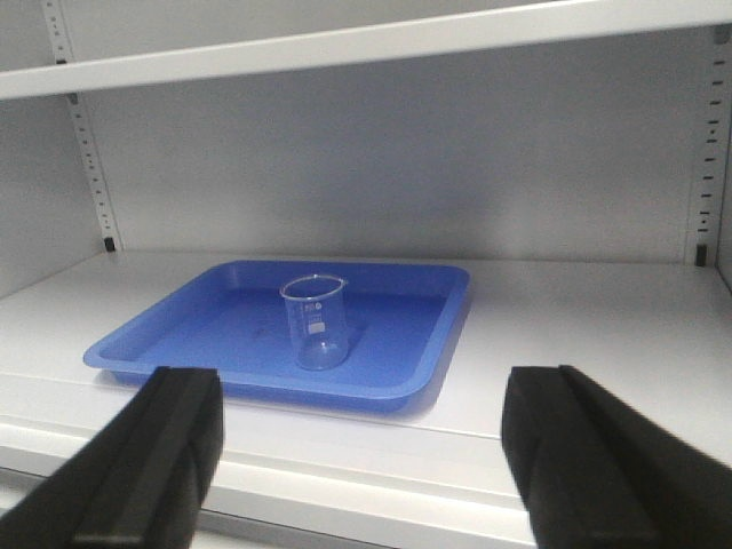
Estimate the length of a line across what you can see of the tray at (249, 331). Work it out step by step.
Physical span ≈ 33.6 cm
Edge pixels: (121, 326), (452, 340)
Apparent span = √((452 − 121)² + (340 − 326)²) = 331 px
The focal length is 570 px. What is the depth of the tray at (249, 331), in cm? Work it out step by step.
Depth = focal length × physical span / apparent span = 570 × 33.6 / 331 = 57.9 cm
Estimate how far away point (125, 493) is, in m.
0.077
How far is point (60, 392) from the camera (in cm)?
53.8
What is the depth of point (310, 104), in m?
0.762
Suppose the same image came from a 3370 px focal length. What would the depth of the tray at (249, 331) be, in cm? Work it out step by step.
Depth = focal length × physical span / apparent span = 3370 × 33.6 / 331 = 342.1 cm
